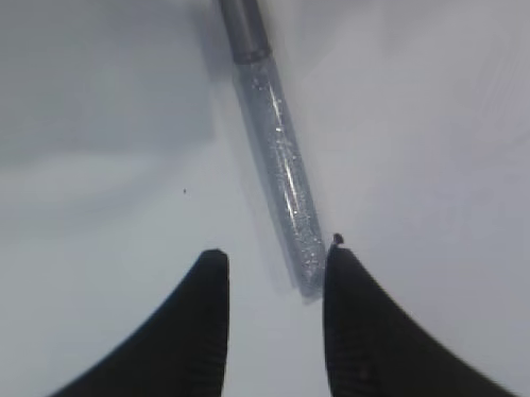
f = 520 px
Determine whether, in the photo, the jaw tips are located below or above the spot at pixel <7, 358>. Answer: Above.
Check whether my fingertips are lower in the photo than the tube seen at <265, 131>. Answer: Yes.
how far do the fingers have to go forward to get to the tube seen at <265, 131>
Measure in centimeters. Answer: Roughly 7.5 cm.
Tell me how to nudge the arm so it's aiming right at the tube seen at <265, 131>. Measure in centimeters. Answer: 0.4 cm to the left; 1.2 cm up.
